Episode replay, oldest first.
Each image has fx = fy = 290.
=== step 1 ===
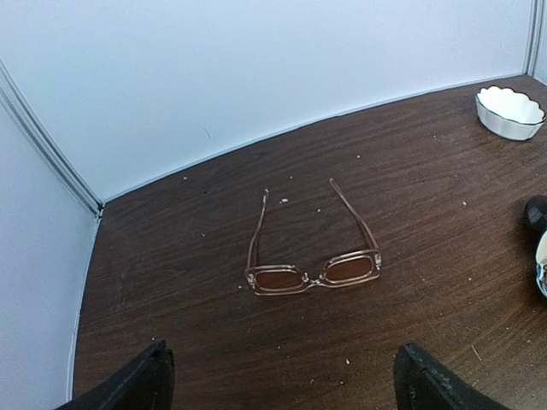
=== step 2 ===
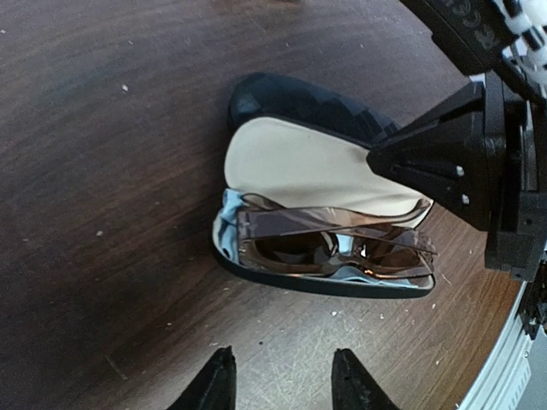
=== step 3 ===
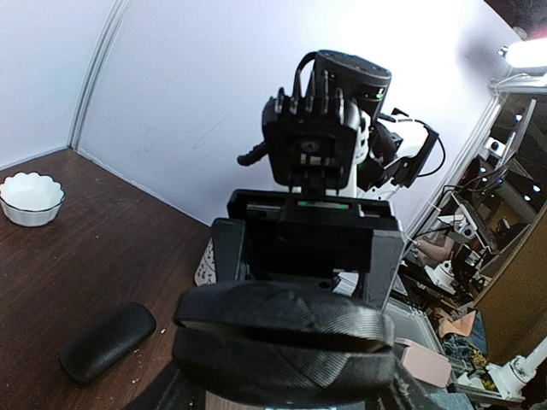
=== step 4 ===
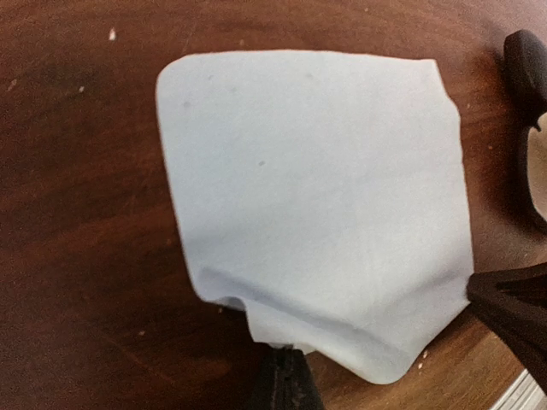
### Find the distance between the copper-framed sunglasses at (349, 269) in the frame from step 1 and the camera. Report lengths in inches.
Approximately 11.5 inches

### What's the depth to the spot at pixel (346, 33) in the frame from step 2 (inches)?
Approximately 11.6 inches

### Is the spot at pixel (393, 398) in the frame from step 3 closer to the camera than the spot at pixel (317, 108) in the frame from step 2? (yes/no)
Yes

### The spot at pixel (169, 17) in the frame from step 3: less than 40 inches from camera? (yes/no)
Yes

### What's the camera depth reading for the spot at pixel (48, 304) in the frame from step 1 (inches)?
Approximately 13.2 inches

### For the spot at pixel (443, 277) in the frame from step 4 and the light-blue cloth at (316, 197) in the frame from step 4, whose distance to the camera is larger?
The spot at pixel (443, 277) in the frame from step 4

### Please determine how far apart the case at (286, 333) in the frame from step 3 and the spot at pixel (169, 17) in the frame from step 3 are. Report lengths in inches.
Approximately 32.3 inches

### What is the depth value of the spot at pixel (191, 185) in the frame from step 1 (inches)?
Approximately 19.4 inches

